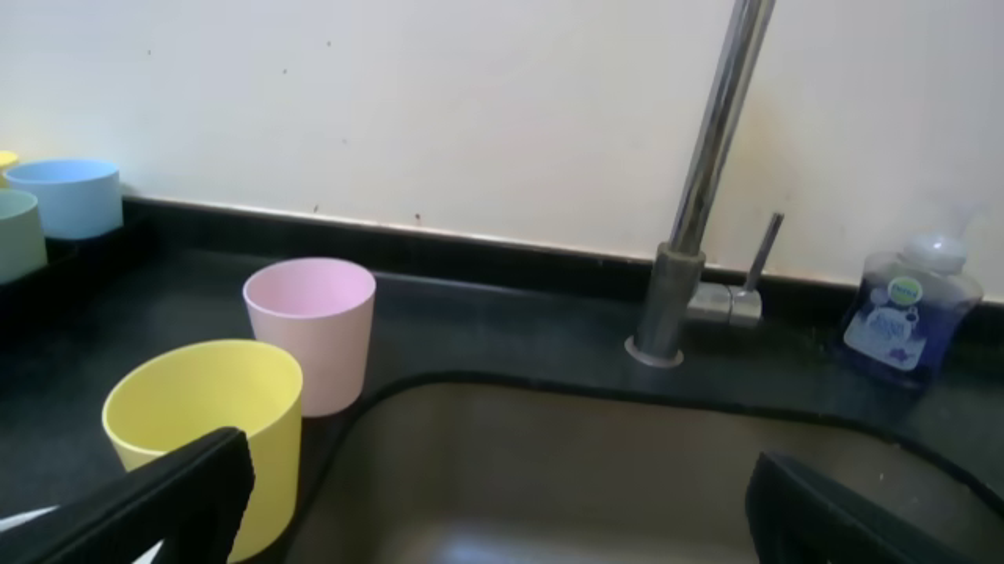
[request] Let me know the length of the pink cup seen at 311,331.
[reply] about 104 millimetres
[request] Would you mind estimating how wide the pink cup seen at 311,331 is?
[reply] about 66 millimetres
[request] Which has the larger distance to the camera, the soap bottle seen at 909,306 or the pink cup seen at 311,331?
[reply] the soap bottle
